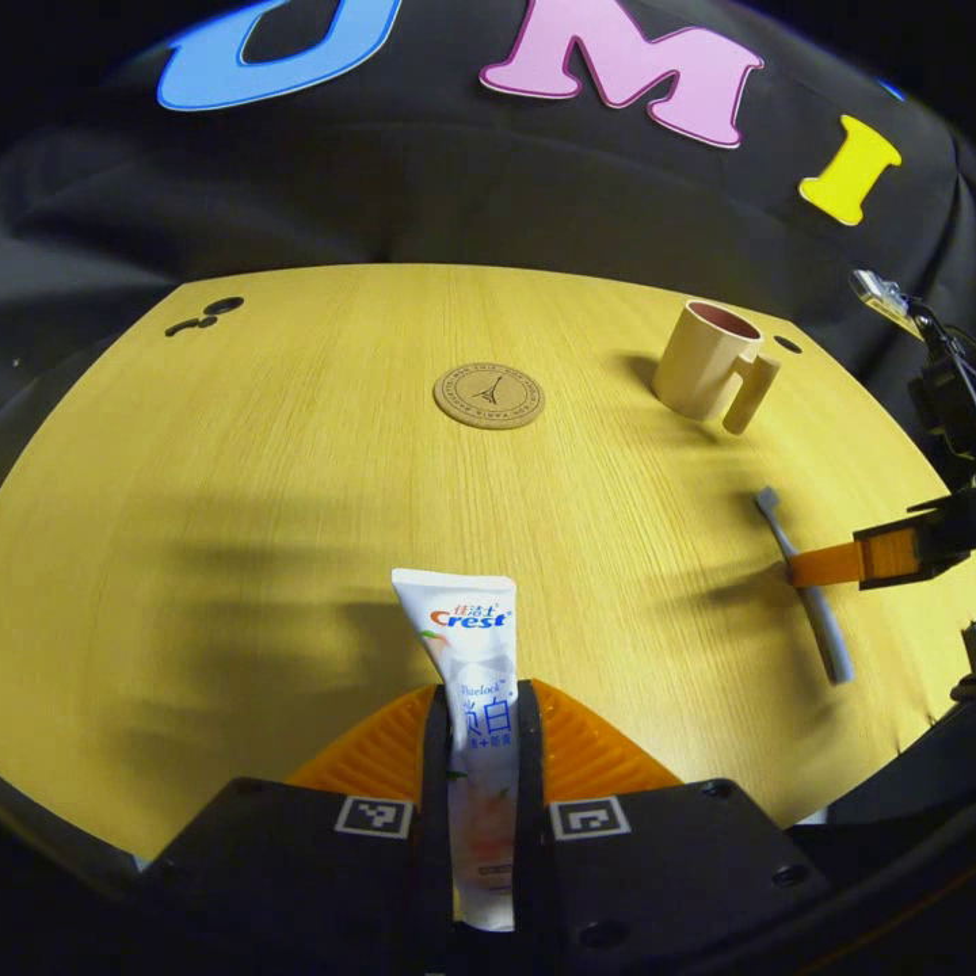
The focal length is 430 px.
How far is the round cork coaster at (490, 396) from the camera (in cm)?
35.6
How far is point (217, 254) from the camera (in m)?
0.426
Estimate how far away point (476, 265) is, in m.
0.532
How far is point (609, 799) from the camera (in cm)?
6.7
